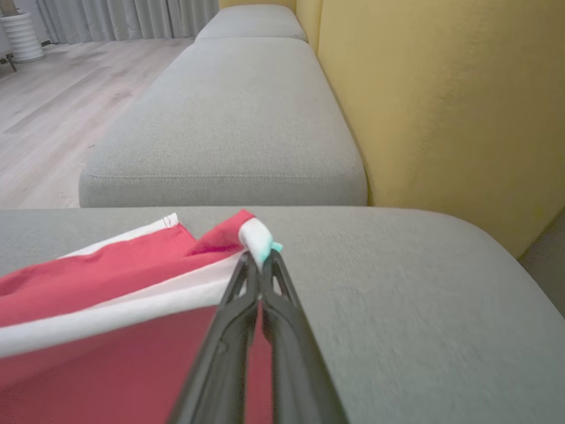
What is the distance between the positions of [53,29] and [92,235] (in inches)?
151.52

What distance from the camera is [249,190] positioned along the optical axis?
20.13 inches

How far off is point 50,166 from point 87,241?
1.11 meters

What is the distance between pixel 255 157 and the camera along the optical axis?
1.728ft

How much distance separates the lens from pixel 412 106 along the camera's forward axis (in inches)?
17.82

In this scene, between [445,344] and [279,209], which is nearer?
[445,344]

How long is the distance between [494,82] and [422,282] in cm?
26.4

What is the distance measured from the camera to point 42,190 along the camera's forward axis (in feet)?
3.29

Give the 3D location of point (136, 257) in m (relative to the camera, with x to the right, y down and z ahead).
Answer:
(-0.151, 0.047, 0.286)

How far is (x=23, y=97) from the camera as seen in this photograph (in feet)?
5.70

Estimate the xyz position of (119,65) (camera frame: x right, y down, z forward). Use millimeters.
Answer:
(-1298, -1171, 2274)

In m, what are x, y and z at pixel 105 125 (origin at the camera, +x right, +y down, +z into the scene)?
(-0.896, -0.443, 1.423)

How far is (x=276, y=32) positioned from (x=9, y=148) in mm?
1362

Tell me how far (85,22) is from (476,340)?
3.98 metres

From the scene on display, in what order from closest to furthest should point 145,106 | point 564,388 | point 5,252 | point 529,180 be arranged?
point 564,388
point 5,252
point 529,180
point 145,106

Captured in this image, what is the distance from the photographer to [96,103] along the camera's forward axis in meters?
1.65

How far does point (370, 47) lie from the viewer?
2.068ft

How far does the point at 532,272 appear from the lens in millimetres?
577

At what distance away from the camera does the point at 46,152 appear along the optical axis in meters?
1.21

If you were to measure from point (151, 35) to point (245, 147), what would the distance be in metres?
3.27

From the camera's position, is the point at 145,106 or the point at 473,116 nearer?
the point at 473,116

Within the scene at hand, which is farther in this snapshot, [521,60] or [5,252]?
[521,60]

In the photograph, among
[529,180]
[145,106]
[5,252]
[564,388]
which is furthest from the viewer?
[145,106]
